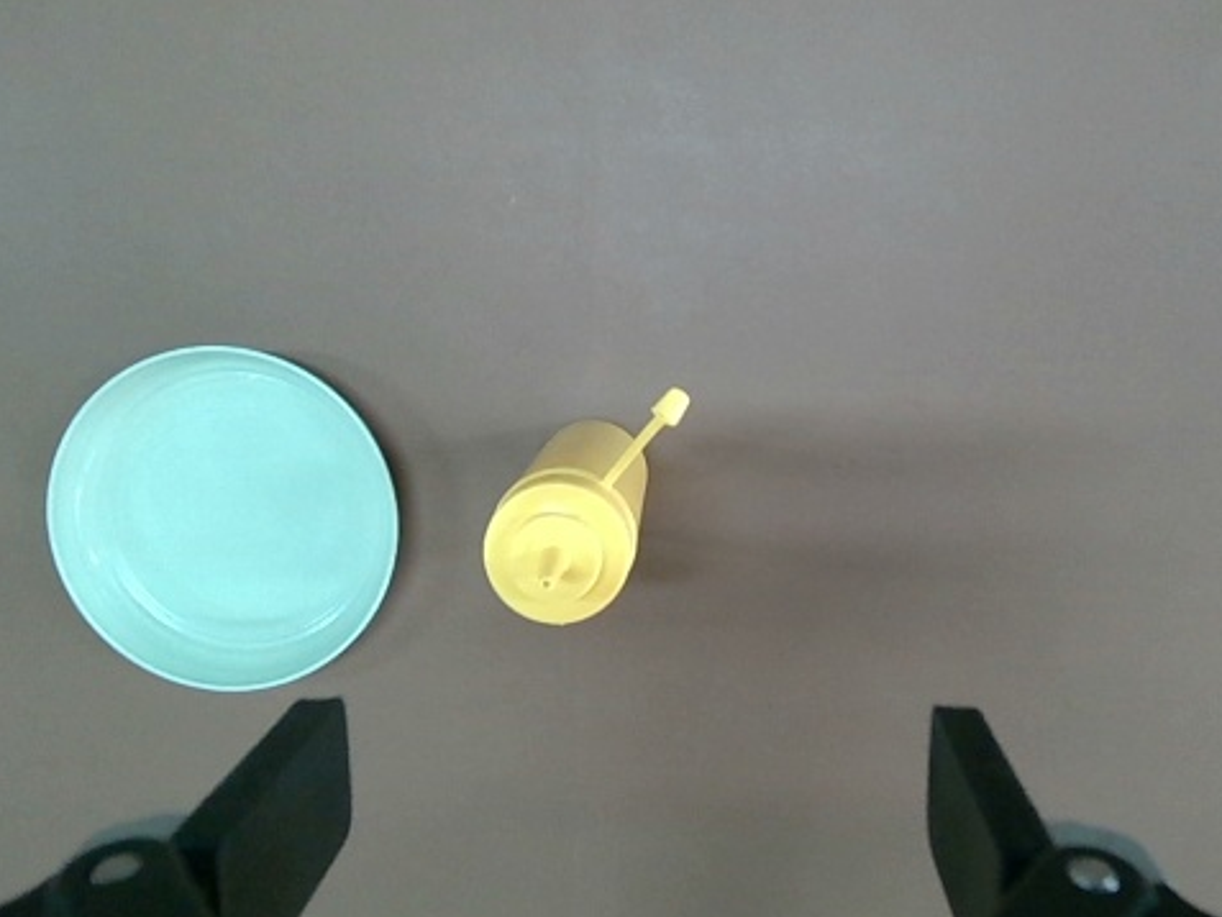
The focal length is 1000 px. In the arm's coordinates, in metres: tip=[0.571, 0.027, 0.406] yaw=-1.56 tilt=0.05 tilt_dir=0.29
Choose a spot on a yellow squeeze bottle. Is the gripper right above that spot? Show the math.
Yellow squeeze bottle: pixel (562, 539)
Spot straight below the gripper: (697, 423)
Gap right in the image ≈ -0.052 m
Gap up in the image ≈ -0.026 m
Image right, in the arm's axes = (cos(yaw), sin(yaw)) = (cos(-1.56), sin(-1.56)) = (0.011, -1.000)
Image up, in the arm's axes = (-sin(yaw), cos(yaw)) = (1.000, 0.011)
Move = gap right × image right + gap up × image up = -0.052 × (0.011, -1.000) + (-0.026) × (1.000, 0.011) = (-0.027, 0.052) m
Goal = tip + move = (0.571, 0.027) + (-0.027, 0.052) = (0.544, 0.079) m
Length of the move = √((-0.027)² + 0.052²) = 0.059 m
Lined up (within 0.02 m)? 0.059 ≥ 0.02, so no
